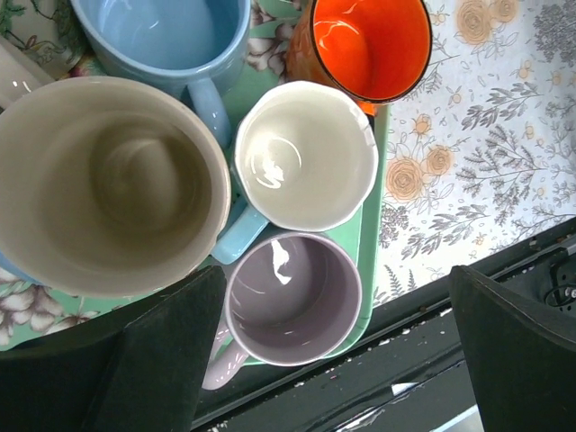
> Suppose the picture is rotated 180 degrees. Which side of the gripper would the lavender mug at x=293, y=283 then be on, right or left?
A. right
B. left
A
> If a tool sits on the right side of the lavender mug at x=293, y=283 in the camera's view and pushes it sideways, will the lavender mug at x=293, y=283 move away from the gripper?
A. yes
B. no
A
